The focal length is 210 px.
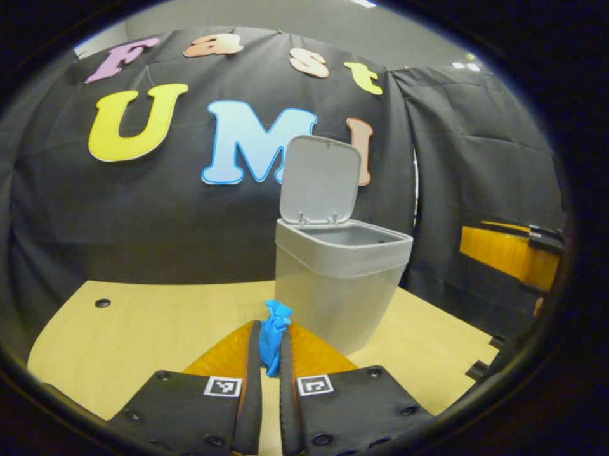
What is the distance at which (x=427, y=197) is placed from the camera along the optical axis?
96.2cm

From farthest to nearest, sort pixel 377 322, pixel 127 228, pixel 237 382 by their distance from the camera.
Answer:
pixel 127 228 → pixel 377 322 → pixel 237 382

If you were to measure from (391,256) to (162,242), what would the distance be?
25.98 inches

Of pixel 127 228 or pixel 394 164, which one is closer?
pixel 127 228

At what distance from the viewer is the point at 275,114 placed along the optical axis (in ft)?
2.110

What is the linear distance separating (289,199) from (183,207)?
372mm

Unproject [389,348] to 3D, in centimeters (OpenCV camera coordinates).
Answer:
(23.0, 32.7, 38.7)

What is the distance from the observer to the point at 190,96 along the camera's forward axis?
0.479m

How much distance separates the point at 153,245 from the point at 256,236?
1.213 feet

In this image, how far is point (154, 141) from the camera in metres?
0.465

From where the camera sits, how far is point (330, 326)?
0.317 m

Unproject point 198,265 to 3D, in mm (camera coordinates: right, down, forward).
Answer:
(-369, 149, 630)

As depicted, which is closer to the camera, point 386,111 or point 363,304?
point 363,304

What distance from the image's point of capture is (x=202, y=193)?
58.7cm

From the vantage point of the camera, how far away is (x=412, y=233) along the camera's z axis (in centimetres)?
106.1

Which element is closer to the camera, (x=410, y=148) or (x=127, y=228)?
(x=127, y=228)

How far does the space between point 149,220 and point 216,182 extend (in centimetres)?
26.9

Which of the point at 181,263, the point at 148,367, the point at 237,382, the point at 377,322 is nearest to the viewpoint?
the point at 237,382

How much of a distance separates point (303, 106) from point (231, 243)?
678 mm

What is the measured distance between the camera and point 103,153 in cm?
37.2

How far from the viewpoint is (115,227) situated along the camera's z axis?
453 mm

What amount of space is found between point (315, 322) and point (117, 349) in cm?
44.6

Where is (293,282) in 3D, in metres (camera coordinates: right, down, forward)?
(-0.019, 0.122, 0.385)
